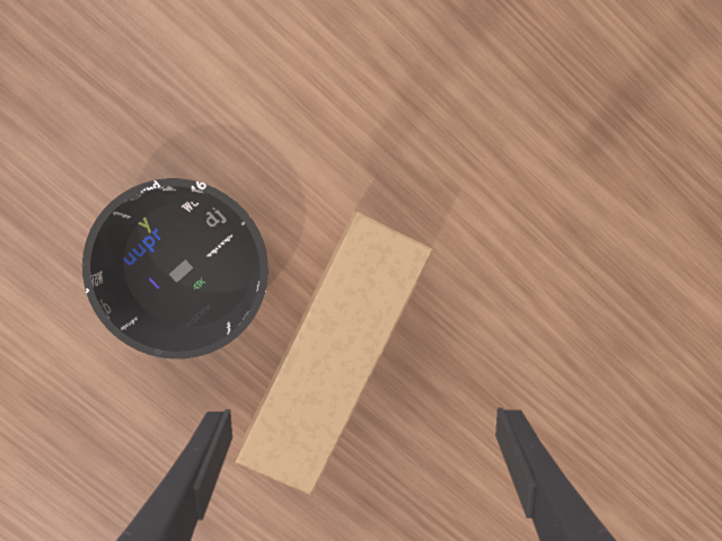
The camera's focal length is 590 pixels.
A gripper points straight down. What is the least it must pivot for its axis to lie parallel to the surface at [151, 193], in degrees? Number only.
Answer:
12
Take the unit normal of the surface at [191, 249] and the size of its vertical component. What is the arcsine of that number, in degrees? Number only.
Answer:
90
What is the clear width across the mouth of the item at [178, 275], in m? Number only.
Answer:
0.053
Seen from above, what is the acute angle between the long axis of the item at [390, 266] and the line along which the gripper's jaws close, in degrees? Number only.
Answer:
63
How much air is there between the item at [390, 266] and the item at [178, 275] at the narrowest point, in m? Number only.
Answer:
0.015
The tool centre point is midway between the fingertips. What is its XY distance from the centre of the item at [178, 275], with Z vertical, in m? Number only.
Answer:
0.064
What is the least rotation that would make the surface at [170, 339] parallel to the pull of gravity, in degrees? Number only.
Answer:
15
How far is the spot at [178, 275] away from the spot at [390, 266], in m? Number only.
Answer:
0.075
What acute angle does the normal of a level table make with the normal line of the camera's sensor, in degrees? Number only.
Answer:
7
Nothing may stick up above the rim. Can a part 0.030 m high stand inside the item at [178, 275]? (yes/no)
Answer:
No.
